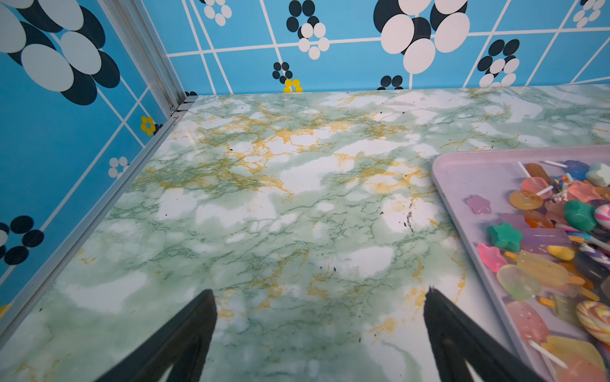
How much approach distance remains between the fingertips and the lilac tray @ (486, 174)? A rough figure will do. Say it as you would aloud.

six inches

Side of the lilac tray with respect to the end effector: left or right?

right

